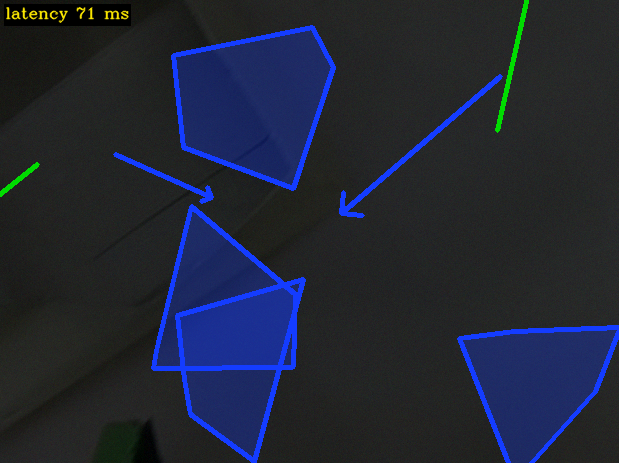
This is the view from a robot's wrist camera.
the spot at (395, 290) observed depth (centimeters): 24.1
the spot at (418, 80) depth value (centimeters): 24.3
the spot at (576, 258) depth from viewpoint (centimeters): 23.1
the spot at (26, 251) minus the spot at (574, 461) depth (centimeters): 3.9
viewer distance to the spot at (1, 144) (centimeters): 27.0
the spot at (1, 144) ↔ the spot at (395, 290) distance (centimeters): 14.3
